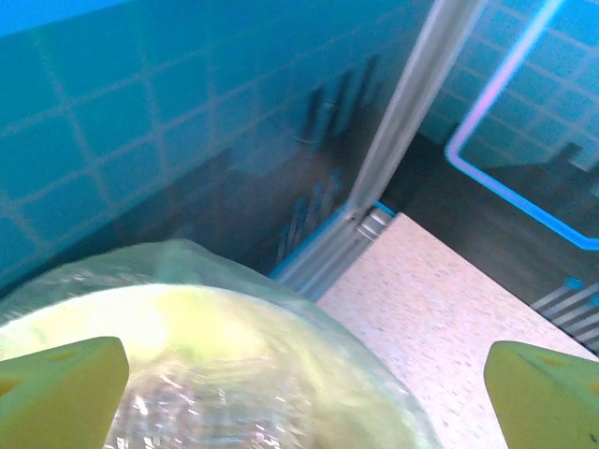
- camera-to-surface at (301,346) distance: 19.4 centimeters
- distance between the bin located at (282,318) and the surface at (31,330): 11.8 centimeters
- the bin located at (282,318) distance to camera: 18.7 centimeters
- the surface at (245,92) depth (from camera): 23.2 centimeters
